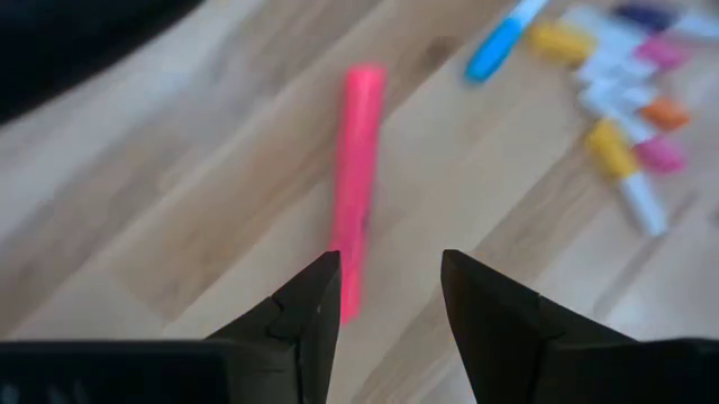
The horizontal and vertical correction to target the yellow-capped marker located at column 608, row 147 is thirteen centimetres right and one centimetre up.
The camera is separated from the blue marker located at column 490, row 55 by eighteen centimetres.
Before approaching the blue marker located at column 490, row 55, the arm must first move five centimetres right and six centimetres up.
Reaching the pink plastic highlighter-style marker located at column 357, row 140 means the fingers travel one centimetre left, three centimetres up and seven centimetres forward.
